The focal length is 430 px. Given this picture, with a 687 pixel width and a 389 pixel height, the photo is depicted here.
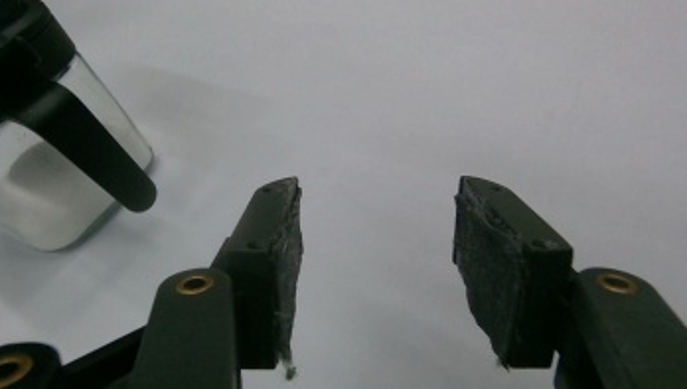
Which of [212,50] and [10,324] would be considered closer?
[10,324]

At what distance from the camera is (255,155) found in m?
0.216

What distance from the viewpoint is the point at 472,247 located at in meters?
0.089

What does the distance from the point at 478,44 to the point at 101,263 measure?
222 mm

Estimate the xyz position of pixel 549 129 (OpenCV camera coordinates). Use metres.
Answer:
(0.092, -0.029, 0.191)

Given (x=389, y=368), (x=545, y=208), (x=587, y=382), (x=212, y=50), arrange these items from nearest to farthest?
(x=587, y=382), (x=389, y=368), (x=545, y=208), (x=212, y=50)

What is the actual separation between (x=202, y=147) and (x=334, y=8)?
139mm

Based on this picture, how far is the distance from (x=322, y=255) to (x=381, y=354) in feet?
0.150

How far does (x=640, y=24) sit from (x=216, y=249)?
0.244 meters

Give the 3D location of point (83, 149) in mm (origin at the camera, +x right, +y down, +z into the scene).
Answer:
(-94, -17, 155)

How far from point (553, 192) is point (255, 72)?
180mm

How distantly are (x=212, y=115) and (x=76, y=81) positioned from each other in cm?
7.9

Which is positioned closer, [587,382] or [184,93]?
[587,382]

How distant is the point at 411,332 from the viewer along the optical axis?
0.148 meters

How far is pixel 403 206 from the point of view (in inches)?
7.11

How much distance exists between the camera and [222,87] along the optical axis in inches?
10.15

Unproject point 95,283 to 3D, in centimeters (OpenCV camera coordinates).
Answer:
(-10.7, 3.8, 18.6)

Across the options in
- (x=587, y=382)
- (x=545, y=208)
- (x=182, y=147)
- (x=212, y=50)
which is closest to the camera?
(x=587, y=382)

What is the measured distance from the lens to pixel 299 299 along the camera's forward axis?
164 millimetres

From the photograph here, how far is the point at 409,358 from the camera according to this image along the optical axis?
14.3 centimetres

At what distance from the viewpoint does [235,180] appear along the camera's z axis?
208 millimetres

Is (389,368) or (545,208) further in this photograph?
(545,208)

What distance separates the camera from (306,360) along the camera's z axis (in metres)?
0.148
